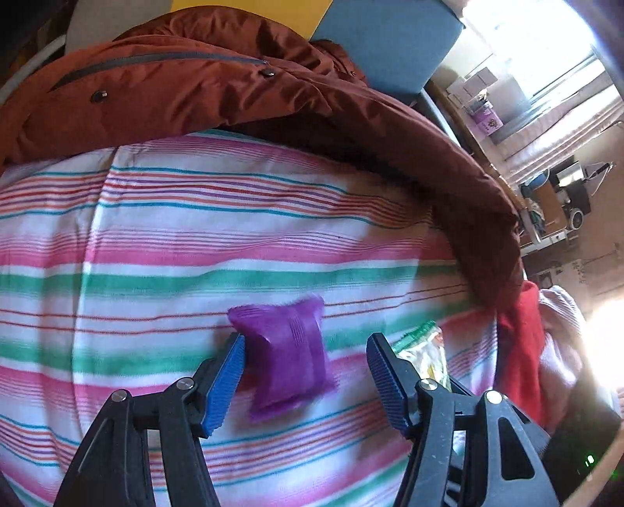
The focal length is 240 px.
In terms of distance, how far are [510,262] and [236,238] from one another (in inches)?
10.39

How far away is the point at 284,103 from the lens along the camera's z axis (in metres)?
0.143

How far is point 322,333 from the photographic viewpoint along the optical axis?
15.3cm

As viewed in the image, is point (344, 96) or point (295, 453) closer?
point (295, 453)

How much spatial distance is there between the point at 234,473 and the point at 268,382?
7.0cm

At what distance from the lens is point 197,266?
0.425 feet

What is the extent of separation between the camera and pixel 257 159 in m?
0.170

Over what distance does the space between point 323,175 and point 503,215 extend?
0.627 feet

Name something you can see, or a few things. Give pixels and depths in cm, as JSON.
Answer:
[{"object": "purple beanbag", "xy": [287, 359], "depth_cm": 11.4}, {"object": "striped bedsheet", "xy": [195, 242], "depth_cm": 13.3}]

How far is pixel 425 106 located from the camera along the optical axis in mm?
523

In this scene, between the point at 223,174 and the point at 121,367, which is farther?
the point at 223,174

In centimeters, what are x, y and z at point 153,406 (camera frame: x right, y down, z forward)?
(-5.3, 4.7, 6.1)

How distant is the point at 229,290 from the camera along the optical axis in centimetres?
13.3

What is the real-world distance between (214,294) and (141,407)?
0.078 m

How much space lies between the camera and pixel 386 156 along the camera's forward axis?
0.185m

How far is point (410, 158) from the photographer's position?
17.8 cm

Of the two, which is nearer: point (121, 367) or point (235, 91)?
point (121, 367)

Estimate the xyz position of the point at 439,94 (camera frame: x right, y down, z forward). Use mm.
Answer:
(507, -681, 622)
